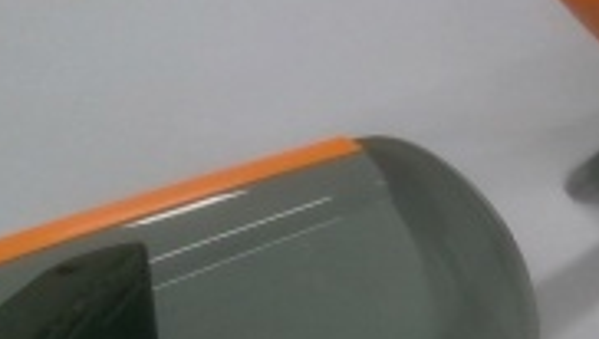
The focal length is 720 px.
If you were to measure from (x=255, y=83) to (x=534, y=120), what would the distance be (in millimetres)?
121

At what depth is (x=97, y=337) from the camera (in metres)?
0.077

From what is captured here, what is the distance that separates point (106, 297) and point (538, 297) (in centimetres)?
17.4

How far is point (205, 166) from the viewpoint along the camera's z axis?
26.7cm

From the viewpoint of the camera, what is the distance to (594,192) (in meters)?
0.265

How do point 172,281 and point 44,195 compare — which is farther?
point 44,195

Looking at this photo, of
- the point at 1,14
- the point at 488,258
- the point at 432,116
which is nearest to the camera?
the point at 488,258

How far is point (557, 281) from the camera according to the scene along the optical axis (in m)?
0.227

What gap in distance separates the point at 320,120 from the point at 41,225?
0.368 ft

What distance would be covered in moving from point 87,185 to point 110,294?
0.604 feet

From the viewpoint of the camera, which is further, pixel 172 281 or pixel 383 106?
pixel 383 106

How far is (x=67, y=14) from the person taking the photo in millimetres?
349

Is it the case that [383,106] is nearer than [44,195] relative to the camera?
No

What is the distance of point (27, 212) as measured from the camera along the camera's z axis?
24.7cm

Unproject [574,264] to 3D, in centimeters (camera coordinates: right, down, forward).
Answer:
(9.5, 3.3, 23.4)

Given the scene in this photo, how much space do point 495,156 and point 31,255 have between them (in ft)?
0.557

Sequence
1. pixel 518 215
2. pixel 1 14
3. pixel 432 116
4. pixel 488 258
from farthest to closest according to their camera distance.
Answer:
1. pixel 1 14
2. pixel 432 116
3. pixel 518 215
4. pixel 488 258

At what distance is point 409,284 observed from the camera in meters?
0.223

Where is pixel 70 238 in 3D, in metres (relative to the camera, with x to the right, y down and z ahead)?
(-0.069, 0.022, 0.230)

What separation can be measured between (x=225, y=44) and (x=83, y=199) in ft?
0.375

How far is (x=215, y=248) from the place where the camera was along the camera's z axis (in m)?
0.230

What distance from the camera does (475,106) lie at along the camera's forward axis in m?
0.307

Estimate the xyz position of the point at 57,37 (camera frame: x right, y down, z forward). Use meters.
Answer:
(-0.103, -0.056, 0.333)
